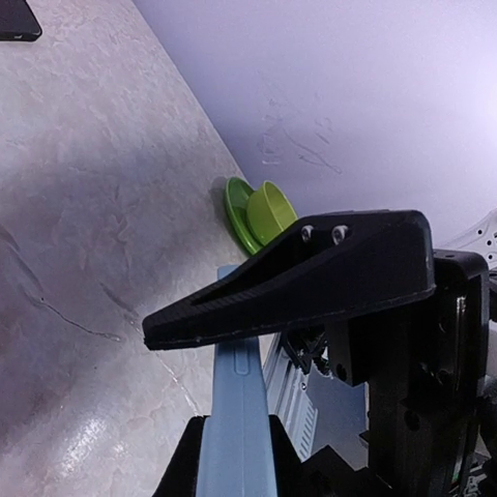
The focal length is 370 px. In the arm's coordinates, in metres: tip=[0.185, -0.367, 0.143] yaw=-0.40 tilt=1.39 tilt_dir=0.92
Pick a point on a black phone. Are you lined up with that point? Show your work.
Black phone: at (2, 20)
Going straight down, the gripper lands at: (24, 460)
Offset right in the picture ≈ -0.191 m
Offset up in the picture ≈ 0.295 m
Picture right, in the arm's axes = (cos(yaw), sin(yaw)) = (cos(-0.40), sin(-0.40)) = (0.921, -0.389)
Picture up, in the arm's axes = (-sin(yaw), cos(yaw)) = (0.389, 0.921)
Move = offset right × picture right + offset up × picture up = -0.191 × (0.921, -0.389) + 0.295 × (0.389, 0.921) = (-0.061, 0.346) m
Goal = tip + move = (0.185, -0.367) + (-0.061, 0.346) = (0.124, -0.021) m
Length of the move = √((-0.061)² + 0.346²) = 0.351 m
Lined up (within 0.02 m)? 0.351 ≥ 0.02, so no
